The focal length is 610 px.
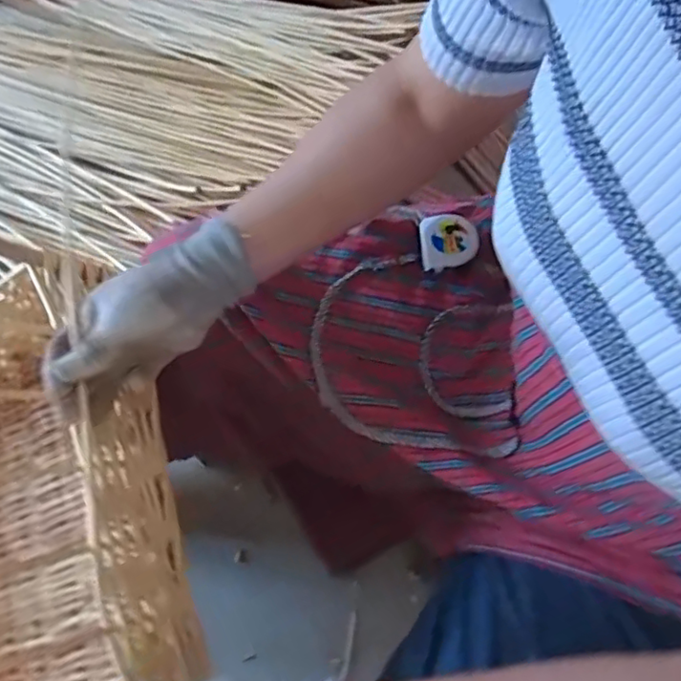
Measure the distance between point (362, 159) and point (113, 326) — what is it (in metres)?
0.224

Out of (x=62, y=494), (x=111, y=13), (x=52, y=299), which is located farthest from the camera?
(x=111, y=13)

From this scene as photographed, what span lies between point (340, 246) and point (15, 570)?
442mm

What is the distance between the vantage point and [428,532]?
835 mm

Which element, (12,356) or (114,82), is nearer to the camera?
(12,356)

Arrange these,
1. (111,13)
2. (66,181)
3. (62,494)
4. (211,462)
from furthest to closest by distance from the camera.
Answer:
1. (111,13)
2. (66,181)
3. (211,462)
4. (62,494)

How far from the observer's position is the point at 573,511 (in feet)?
1.468

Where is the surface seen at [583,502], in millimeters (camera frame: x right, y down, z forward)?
(178, 119, 449)

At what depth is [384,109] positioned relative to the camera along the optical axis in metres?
0.459

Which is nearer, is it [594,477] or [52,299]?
[594,477]

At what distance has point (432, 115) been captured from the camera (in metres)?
0.458

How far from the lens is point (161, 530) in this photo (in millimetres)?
492

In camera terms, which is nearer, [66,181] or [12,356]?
[12,356]

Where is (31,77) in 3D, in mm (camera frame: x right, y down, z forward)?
(-513, -435, 1017)

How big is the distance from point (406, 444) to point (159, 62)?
82.8 cm

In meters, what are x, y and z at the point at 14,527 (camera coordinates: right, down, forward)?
(-0.323, 0.186, 0.610)

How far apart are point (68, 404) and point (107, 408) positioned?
3.9 cm

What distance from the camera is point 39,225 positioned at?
0.952 metres

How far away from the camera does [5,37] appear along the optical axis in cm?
107.4

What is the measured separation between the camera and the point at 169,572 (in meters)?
0.481

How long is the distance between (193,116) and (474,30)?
728mm

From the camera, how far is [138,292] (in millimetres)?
449

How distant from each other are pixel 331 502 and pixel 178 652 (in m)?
0.401
